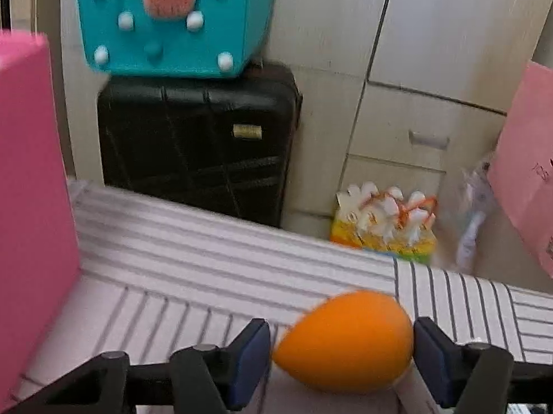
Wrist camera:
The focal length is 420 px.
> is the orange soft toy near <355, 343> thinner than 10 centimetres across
yes
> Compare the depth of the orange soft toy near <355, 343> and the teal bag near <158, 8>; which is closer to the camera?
the orange soft toy
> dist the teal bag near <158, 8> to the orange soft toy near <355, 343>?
roughly 23.9 inches
